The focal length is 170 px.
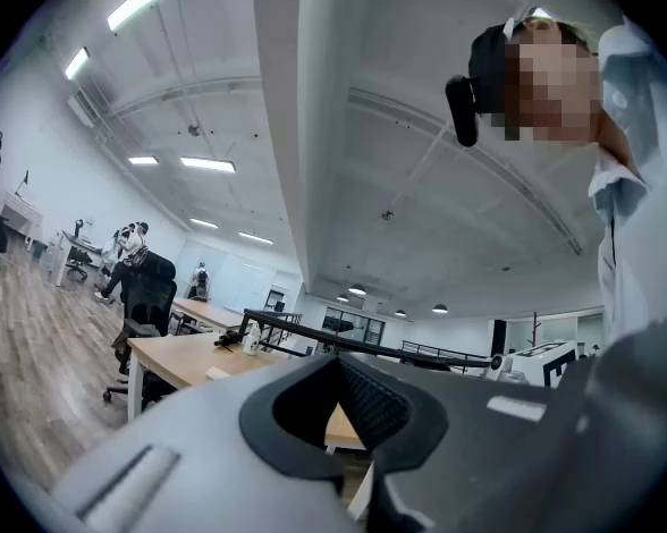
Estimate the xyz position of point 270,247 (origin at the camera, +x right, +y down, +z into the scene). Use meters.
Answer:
(-2.363, -0.706, 6.173)

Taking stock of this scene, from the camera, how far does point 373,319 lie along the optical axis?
6.309 metres

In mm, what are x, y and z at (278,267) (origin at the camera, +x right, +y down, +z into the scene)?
(-1997, 19, 6024)

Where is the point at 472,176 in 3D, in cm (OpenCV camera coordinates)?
(217.9, -142.8, 204.9)

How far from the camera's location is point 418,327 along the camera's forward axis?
245.97 inches

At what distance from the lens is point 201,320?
1.501 m

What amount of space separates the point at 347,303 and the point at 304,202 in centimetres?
516.5

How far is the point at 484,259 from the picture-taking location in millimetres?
3580

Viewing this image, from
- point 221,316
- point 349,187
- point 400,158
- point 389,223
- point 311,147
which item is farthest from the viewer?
point 389,223

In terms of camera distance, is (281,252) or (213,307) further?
(281,252)

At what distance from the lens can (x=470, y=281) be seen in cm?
453.0

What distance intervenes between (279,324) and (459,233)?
3.942m

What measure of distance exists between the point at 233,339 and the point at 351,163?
2.951 m

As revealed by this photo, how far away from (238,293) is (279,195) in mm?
3503

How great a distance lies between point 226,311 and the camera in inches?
96.32

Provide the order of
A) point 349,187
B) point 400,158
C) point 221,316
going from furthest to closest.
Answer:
point 349,187 > point 400,158 > point 221,316

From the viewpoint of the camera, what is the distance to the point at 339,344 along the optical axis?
1402mm

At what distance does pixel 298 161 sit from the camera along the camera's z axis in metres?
1.194

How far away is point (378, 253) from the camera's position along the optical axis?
16.196ft

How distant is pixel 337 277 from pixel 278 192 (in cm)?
382.9

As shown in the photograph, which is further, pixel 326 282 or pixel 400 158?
pixel 326 282

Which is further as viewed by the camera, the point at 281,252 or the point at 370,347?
the point at 281,252

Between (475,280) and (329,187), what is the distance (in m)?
5.054
